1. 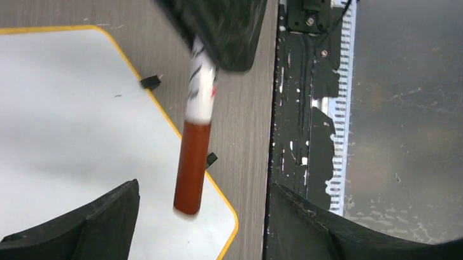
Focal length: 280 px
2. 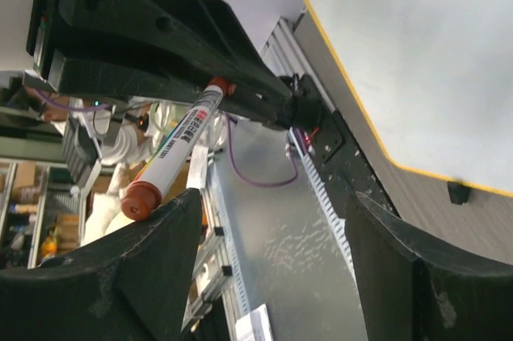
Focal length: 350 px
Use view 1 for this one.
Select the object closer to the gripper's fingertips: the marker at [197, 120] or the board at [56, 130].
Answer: marker
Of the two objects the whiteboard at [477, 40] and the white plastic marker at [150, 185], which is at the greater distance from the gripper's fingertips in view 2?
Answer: whiteboard
